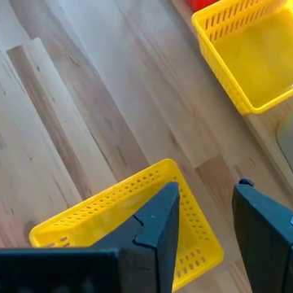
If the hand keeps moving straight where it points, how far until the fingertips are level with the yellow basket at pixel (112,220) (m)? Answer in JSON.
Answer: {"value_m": 0.160}
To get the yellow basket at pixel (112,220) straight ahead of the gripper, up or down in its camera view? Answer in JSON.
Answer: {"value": "down"}
